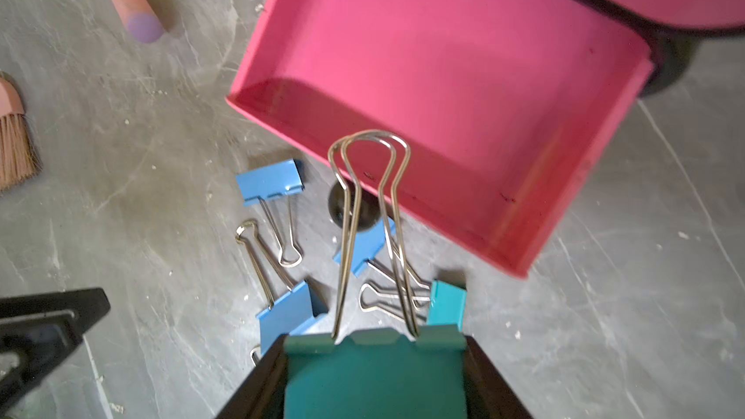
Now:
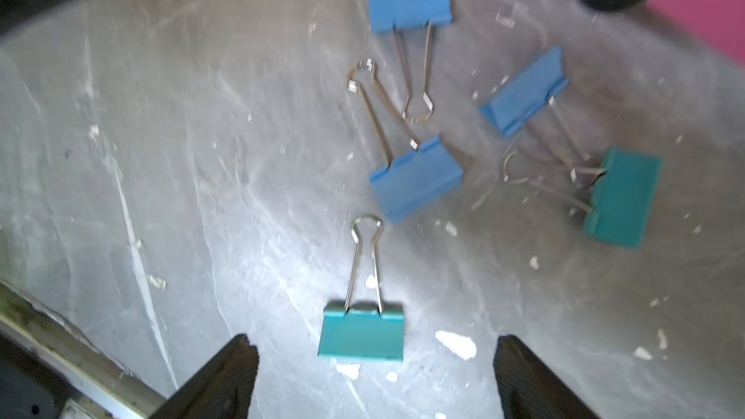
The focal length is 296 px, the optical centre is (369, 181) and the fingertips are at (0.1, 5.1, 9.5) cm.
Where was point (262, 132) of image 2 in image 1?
[180, 284]
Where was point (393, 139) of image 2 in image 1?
[275, 282]
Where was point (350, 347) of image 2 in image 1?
out of view
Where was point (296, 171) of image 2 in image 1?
[208, 312]
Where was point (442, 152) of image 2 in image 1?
[308, 292]
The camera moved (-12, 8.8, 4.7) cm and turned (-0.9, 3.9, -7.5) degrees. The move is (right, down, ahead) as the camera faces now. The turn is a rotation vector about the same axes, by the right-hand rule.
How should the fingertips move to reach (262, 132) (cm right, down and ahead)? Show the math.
Same point in image 1: (180, 284)
Lens distortion: small, but non-square pixels can throw off triangulation
Depth by eye ≈ 20.2 cm
Right of the camera ≈ -7.4 cm
Down from the camera ≈ -3.1 cm
Offset = (right, down, depth) − fingertips = (-7.4, -3.1, 20.2) − (0.1, 5.1, 9.5) = (-7.5, -8.2, 10.7) cm
Would the fingertips close on that exact spot? no
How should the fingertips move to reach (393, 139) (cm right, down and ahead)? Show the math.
Same point in image 1: (275, 282)
Lens distortion: small
Without the rotation = (275, 282) rotated by (0.9, -3.9, 7.5) degrees = (240, 265)
Disparity in x = 240 − 393 = -153 px
Pixels from centre = 240 − 369 = -129 px
Depth = (focal length × move right − pixels from centre × move ahead) / disparity = (296 × (-12) − (-129) × 4.7) / (-153) = (-3552 − (-606.3)) / (-153) = -2945.7 / (-153) = 19.3 cm
Right of the camera = (x − centre x) × depth / focal length = (393 − 369) × 19.3 / 296 = 1.6 cm
Down from the camera = (y − centre y) × depth / focal length = (139 − 181) × 19.3 / 296 = -2.7 cm
Offset = (right, down, depth) − fingertips = (1.6, -2.7, 19.3) − (0.1, 5.1, 9.5) = (1.5, -7.8, 9.8) cm
Would the fingertips close on that exact spot? no
